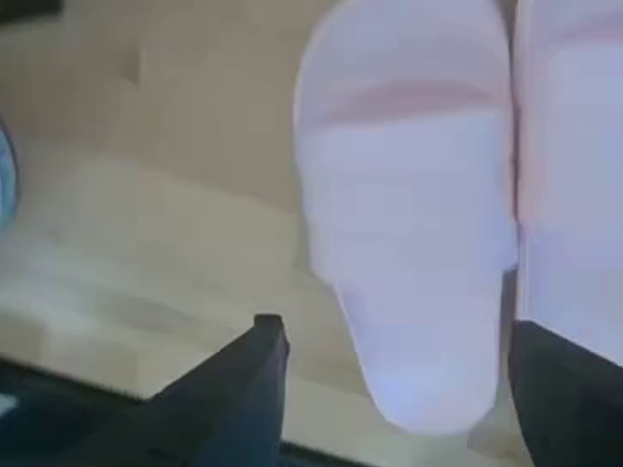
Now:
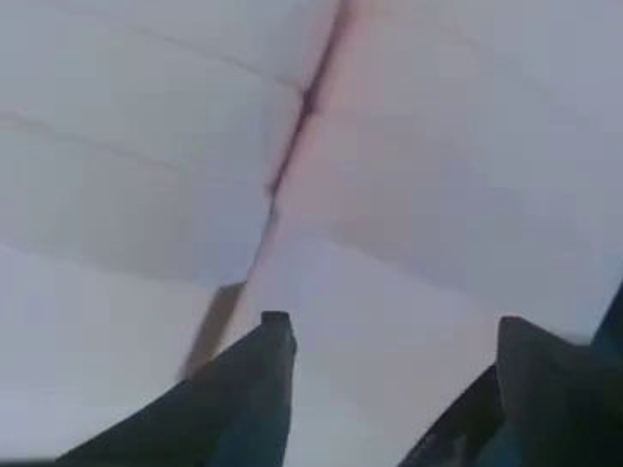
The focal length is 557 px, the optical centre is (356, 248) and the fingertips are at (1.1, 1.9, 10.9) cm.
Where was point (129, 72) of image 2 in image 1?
[428, 189]
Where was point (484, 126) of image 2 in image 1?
[618, 139]
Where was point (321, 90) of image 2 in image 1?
[520, 154]
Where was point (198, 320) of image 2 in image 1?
[498, 294]
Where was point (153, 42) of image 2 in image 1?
[435, 172]
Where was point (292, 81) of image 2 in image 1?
[503, 159]
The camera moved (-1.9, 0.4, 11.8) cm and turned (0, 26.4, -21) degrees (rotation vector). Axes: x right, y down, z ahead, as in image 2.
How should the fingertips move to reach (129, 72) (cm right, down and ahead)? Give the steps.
Match in image 1: (428, 189)
Lens distortion: small
Without the rotation = (428, 189) rotated by (0, -26.4, 21) degrees = (188, 169)
Parallax in y = 169 - 72 = 97 px
Pixels from centre = 169 - 248 = -79 px
Depth = (focal length * move down - pixels from centre * move ahead) / parallax = (557 * 0.4 - (-79) * 11.8) / 97 = (222.8 - (-932.2)) / 97 = 1155 / 97 = 11.9 cm
Right of the camera = (x - centre x) * depth / focal length = (129 - 356) * 11.9 / 557 = -4.8 cm
Down from the camera = (y - centre y) * depth / focal length = (72 - 248) * 11.9 / 557 = -3.8 cm
Offset = (right, down, depth) - fingertips = (-4.8, -3.8, 11.9) - (1.1, 1.9, 10.9) = (-5.9, -5.7, 1.0) cm
Between the fingers? no
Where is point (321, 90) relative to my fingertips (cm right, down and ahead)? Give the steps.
Match in image 1: (520, 154)
Lens distortion: small
Without the rotation = (520, 154) rotated by (0, -26.4, 21) degrees = (286, 174)
Parallax in y = 174 - 90 = 84 px
Pixels from centre = 174 - 248 = -74 px
Depth = (focal length * move down - pixels from centre * move ahead) / parallax = (557 * 0.4 - (-74) * 11.8) / 84 = (222.8 - (-873.2)) / 84 = 1096 / 84 = 13.0 cm
Right of the camera = (x - centre x) * depth / focal length = (321 - 356) * 13.0 / 557 = -0.8 cm
Down from the camera = (y - centre y) * depth / focal length = (90 - 248) * 13.0 / 557 = -3.7 cm
Offset = (right, down, depth) - fingertips = (-0.8, -3.7, 13.0) - (1.1, 1.9, 10.9) = (-1.9, -5.6, 2.1) cm
Between the fingers? no
